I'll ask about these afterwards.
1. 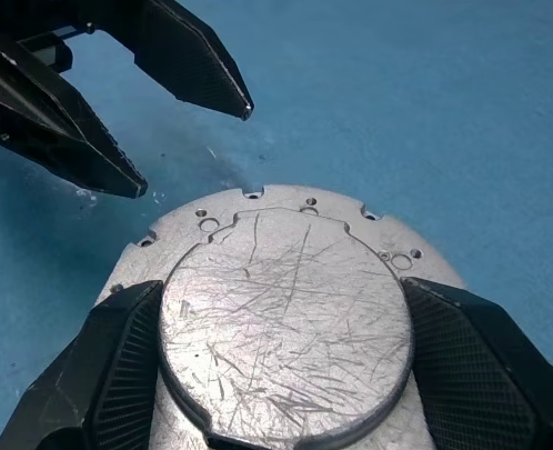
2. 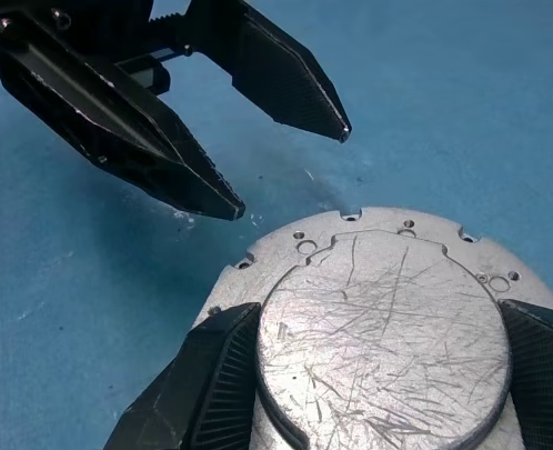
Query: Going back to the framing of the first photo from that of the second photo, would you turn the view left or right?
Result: right
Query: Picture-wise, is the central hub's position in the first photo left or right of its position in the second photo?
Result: left
